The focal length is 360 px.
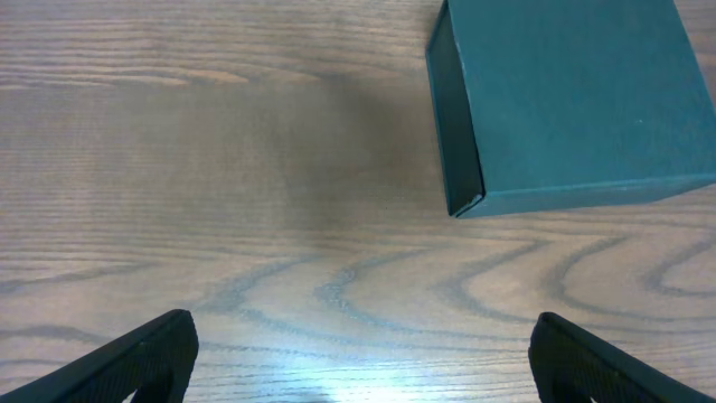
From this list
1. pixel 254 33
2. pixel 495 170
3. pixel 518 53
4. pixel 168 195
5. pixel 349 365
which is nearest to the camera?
pixel 495 170

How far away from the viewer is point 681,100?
287 mm

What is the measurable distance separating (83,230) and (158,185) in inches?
2.98

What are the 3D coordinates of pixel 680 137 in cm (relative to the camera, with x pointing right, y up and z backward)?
(24.9, 5.1, -28.0)

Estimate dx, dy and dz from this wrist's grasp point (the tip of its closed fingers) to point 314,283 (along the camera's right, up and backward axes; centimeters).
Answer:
(-4.0, -3.9, -23.1)

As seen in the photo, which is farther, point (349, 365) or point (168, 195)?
point (168, 195)

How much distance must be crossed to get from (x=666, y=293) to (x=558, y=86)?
227mm

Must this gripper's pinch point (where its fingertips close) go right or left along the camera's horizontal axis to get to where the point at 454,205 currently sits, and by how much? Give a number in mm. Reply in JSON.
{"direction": "right", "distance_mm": 86}

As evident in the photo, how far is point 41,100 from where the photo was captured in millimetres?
354

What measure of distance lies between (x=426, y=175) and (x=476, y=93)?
97mm

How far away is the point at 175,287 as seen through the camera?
32.0 centimetres

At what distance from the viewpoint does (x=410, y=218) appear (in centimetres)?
34.4

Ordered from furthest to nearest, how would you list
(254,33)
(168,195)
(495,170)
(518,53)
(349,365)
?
1. (254,33)
2. (168,195)
3. (349,365)
4. (518,53)
5. (495,170)

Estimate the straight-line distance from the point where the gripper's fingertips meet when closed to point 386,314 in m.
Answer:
0.24

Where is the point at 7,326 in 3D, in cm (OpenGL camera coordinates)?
(-30.1, -10.5, -30.7)

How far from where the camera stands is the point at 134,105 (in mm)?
358

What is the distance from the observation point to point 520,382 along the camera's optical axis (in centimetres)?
31.5

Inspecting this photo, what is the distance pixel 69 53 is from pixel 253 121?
20.4 centimetres

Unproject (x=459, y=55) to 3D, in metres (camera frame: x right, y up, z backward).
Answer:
(0.078, 0.117, -0.289)

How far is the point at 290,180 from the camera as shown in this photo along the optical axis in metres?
0.35

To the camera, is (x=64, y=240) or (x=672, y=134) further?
(x=64, y=240)

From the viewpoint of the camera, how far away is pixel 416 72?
38.0cm

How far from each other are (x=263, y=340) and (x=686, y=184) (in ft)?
1.21

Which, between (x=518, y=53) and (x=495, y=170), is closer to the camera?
(x=495, y=170)

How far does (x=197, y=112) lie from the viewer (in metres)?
0.36

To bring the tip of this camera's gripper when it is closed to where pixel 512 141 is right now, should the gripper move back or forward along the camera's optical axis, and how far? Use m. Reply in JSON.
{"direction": "forward", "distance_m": 0.176}

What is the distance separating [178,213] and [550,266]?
0.35m
